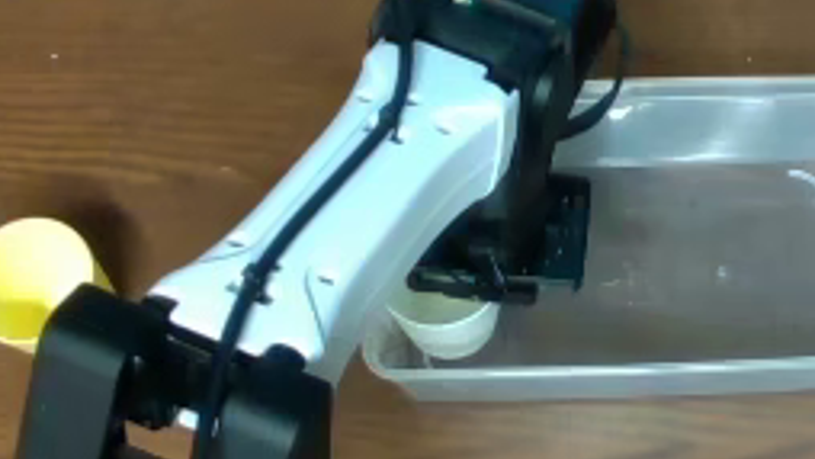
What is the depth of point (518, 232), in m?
0.738
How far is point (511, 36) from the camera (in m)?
0.610
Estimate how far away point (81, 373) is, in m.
0.463
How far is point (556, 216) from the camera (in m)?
0.783
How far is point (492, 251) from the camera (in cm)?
74.9
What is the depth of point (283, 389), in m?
0.460
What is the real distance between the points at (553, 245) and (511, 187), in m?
0.089
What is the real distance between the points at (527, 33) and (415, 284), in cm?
21.1
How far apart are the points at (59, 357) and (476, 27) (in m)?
0.228
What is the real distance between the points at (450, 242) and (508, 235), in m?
0.040
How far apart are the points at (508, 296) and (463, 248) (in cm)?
4.5
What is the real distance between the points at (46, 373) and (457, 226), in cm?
29.1
